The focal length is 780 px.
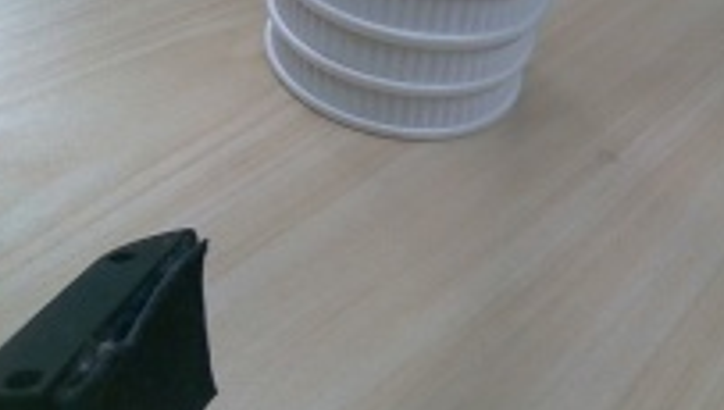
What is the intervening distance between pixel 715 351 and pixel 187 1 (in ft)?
0.60

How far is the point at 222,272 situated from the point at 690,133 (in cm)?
15.0

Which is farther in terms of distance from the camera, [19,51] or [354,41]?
[19,51]

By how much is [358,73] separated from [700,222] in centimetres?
10.2

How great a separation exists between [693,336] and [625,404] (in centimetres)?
2.9

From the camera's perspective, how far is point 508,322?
175 mm

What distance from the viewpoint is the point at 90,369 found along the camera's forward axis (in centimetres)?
7.1

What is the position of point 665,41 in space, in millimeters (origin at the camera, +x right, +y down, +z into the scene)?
(109, -59, 272)

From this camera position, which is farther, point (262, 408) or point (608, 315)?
point (608, 315)

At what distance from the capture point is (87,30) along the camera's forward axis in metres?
0.23

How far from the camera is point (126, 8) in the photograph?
23.9 cm

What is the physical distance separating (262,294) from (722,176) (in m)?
0.14

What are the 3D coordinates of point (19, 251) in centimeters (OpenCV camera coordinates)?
(-7.3, 1.0, 17.2)

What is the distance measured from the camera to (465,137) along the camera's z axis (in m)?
0.22

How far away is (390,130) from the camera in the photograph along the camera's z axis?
0.691 feet

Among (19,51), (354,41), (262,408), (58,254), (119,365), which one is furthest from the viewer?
(19,51)

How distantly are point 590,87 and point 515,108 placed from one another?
0.03m

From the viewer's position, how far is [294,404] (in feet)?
0.51

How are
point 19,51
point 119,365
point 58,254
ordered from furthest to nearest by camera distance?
1. point 19,51
2. point 58,254
3. point 119,365

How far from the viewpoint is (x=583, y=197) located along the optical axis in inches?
8.18

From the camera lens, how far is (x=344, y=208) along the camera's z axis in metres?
0.19

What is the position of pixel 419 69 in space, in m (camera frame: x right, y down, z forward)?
(0.015, -0.034, 0.198)
